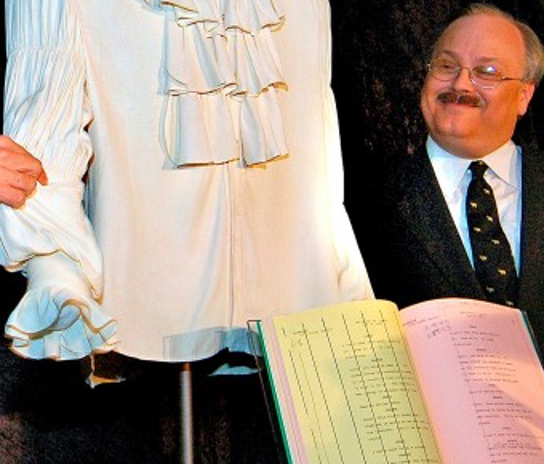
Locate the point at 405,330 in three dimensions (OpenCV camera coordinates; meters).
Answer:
(0.19, 0.14, 1.97)

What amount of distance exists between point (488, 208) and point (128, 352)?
917mm

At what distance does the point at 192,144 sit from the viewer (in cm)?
215

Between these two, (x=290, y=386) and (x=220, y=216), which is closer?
(x=290, y=386)

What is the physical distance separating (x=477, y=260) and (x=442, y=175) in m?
0.21

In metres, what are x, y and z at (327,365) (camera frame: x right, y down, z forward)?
(0.08, 0.18, 1.87)

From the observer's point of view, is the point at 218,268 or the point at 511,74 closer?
the point at 218,268

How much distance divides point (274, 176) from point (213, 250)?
181mm

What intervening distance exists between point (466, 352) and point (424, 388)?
0.29ft

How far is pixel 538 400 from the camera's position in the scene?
2.02m

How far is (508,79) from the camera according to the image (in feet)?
8.98

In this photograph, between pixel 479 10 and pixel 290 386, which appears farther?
pixel 479 10

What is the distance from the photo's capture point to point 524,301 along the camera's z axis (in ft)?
8.51

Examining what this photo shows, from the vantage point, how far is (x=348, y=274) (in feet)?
7.44

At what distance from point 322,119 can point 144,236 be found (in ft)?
1.32

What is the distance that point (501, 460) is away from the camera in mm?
1920

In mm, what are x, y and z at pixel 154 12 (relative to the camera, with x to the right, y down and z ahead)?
(-194, -364, 2208)

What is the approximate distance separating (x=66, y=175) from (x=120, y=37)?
29 cm

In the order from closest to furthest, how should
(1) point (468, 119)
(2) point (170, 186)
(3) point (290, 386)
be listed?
(3) point (290, 386) → (2) point (170, 186) → (1) point (468, 119)

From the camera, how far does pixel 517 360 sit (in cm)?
203

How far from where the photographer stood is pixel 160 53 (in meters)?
2.21

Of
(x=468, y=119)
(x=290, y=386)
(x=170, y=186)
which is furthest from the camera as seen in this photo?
(x=468, y=119)

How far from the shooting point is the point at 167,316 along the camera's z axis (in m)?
2.14
